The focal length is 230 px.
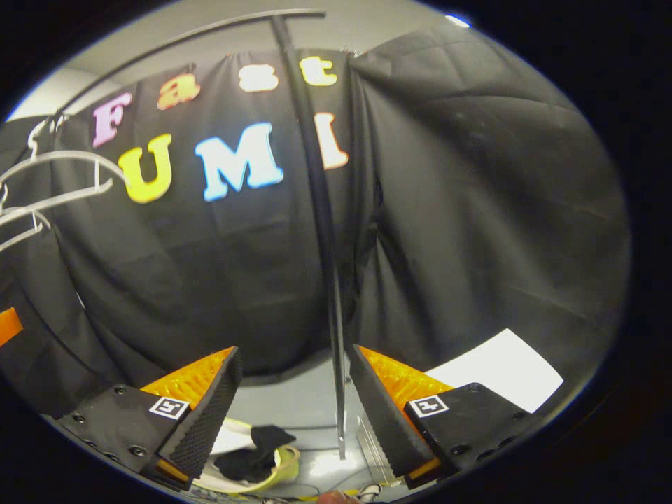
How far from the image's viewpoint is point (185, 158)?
0.704m

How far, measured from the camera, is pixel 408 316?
0.923 meters

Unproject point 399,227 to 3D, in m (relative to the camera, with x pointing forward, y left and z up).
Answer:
(0.843, -0.248, 0.105)

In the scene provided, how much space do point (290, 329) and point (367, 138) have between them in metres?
1.033

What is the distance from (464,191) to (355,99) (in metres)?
0.657

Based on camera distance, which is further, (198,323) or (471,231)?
(198,323)

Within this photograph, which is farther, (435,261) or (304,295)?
(304,295)

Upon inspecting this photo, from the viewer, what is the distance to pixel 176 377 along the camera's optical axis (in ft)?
0.255

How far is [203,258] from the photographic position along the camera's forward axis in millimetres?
807

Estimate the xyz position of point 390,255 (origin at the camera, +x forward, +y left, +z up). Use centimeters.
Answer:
(93.2, -23.4, -1.4)

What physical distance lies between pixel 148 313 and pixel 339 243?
0.969 meters

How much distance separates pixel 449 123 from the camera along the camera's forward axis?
1.848ft

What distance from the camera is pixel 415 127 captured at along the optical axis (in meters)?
0.679

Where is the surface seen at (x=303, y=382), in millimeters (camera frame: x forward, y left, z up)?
(1012, 143, -797)

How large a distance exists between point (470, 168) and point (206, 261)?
1.066 m

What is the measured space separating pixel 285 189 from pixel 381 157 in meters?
0.418

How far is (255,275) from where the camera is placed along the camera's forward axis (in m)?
0.884

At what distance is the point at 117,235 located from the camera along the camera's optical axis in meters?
0.643

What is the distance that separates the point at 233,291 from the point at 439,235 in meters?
0.857

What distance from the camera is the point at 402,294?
3.046 feet
